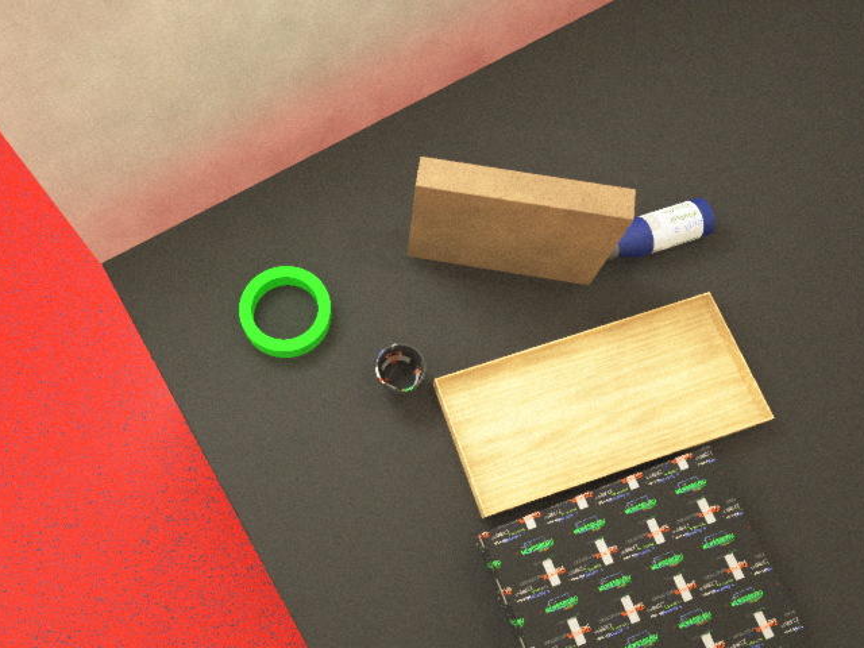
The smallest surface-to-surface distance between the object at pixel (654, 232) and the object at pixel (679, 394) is 6.5 cm.
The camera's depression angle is 69 degrees.
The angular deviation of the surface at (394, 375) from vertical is 89 degrees.
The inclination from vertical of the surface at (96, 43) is 0 degrees.
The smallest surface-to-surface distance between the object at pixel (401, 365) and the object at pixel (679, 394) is 1.5 cm.
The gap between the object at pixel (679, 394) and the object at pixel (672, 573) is 0.7 cm.
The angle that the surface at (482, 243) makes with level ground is 90 degrees.
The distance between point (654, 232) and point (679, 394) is 18.5 cm.
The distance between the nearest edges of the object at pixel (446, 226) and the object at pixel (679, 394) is 5.6 cm.
